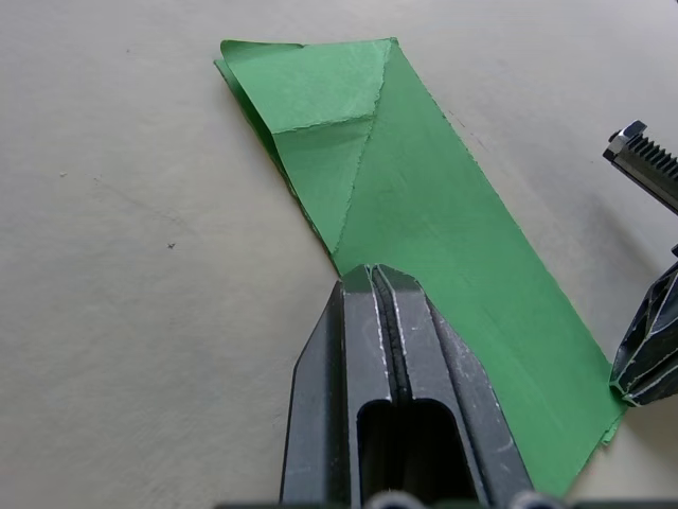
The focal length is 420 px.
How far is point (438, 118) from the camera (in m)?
0.14
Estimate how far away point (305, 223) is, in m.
0.10
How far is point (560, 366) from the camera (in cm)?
11.8
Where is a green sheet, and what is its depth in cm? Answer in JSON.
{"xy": [392, 191], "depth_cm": 11.6}
